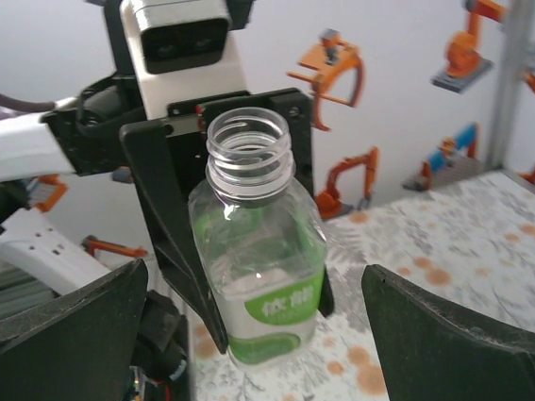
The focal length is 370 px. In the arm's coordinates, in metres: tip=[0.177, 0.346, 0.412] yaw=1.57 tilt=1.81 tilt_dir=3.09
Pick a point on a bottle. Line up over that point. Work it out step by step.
Bottle: at (261, 274)
Spot straight below the gripper: (261, 297)
Offset right in the picture ~ 0.001 m
Offset up in the picture ~ 0.007 m
Picture right, in the arm's axes = (cos(yaw), sin(yaw)) = (cos(1.57), sin(1.57)) = (0.001, 1.000)
Picture up, in the arm's axes = (-sin(yaw), cos(yaw)) = (-1.000, 0.001)
Move = offset right * picture right + offset up * picture up = 0.001 * (0.001, 1.000) + 0.007 * (-1.000, 0.001) = (-0.007, 0.001) m
Goal = tip + move = (0.177, 0.346) + (-0.007, 0.001) = (0.170, 0.347) m
Distance to move = sqrt((-0.007)**2 + 0.001**2) = 0.007 m
Lined up before the move (within 0.02 m)? 0.007 < 0.02, so yes
